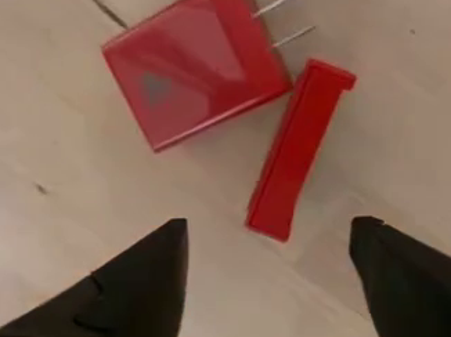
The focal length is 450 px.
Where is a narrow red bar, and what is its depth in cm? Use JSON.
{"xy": [299, 147], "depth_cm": 15.2}
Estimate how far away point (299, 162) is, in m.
0.153
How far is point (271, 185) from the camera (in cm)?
15.5
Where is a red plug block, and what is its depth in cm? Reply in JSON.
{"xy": [194, 61], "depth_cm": 15.2}
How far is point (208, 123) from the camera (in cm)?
15.7
